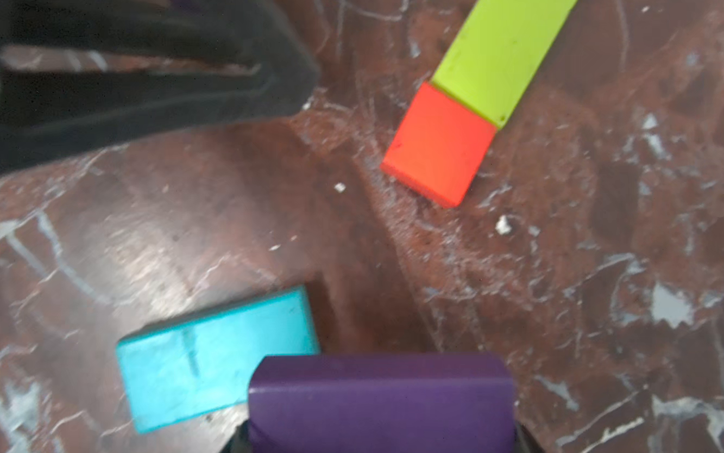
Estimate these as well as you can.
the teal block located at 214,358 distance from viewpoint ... 12.3 cm
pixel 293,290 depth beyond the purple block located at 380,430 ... 4.4 cm
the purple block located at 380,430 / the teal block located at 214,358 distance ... 6.6 cm
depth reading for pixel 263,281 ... 13.8 cm
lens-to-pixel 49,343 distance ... 13.5 cm
